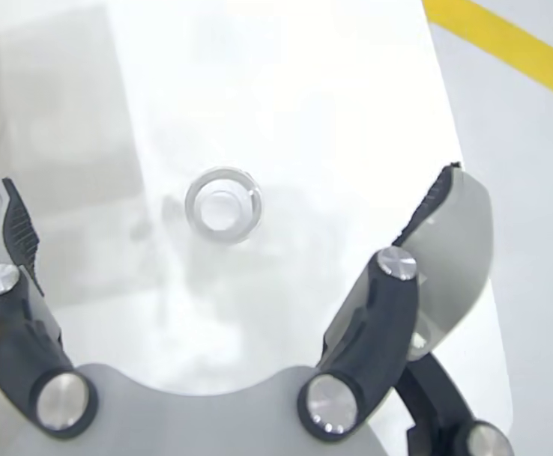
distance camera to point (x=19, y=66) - 242 millimetres
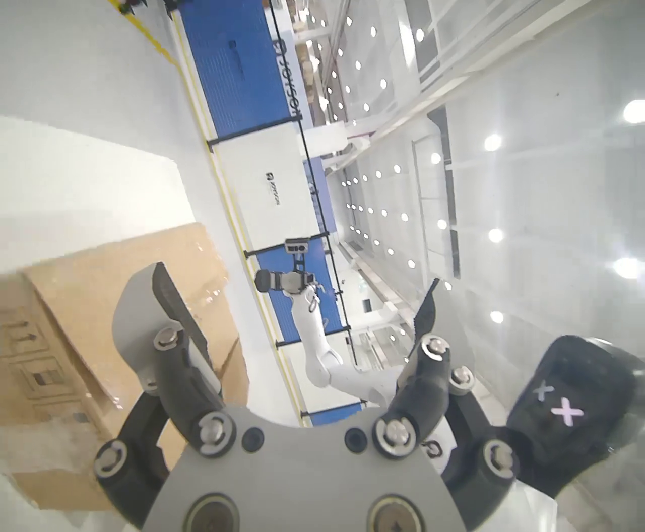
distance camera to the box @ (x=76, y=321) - 164 millimetres
